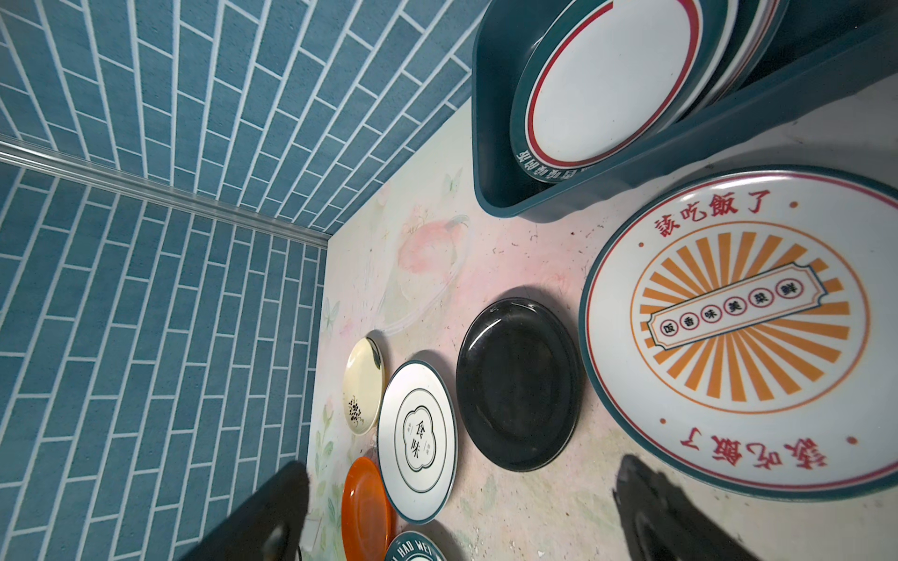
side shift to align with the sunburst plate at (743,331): right by 18.3cm
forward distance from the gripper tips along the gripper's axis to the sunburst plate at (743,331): 10.4cm
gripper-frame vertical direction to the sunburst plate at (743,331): down
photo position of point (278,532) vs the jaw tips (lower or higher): lower
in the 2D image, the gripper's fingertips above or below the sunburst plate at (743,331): below
